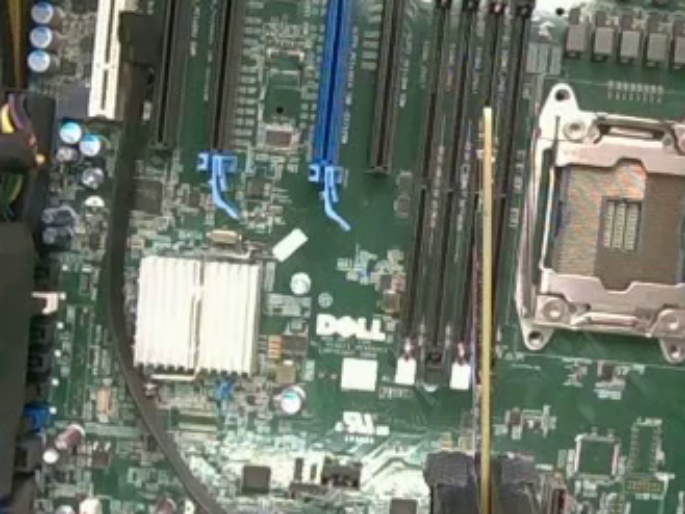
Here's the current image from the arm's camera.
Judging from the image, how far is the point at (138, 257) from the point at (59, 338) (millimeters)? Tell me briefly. Roughly 44 mm in a straight line.
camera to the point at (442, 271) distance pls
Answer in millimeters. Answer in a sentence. The depth is 315 mm.
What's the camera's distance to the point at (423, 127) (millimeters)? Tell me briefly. Roughly 312 mm.
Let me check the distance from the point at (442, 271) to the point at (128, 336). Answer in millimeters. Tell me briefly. Roughly 123 mm in a straight line.
